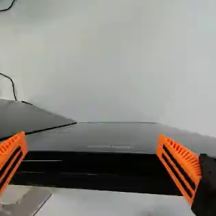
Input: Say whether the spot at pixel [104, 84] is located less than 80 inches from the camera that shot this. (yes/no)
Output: yes
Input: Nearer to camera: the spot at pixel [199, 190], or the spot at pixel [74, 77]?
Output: spot at pixel [199, 190]
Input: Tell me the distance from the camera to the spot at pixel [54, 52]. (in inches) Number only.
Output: 41.1
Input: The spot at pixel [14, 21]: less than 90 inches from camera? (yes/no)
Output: yes
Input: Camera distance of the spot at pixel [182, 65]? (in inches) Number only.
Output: 39.2
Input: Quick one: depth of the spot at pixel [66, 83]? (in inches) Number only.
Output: 40.6
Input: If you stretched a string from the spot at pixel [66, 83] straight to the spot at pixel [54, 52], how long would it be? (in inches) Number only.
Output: 8.9
